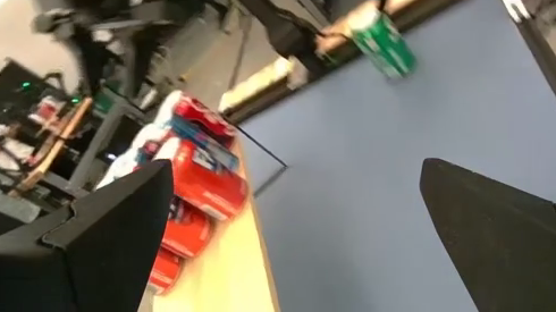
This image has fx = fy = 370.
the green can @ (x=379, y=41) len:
14.8cm
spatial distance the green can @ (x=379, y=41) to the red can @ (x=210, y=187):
39.8cm
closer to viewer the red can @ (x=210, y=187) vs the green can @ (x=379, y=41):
the red can
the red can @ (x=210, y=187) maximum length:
13.8cm
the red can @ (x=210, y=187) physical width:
6.3cm
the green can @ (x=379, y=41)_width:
7.0cm
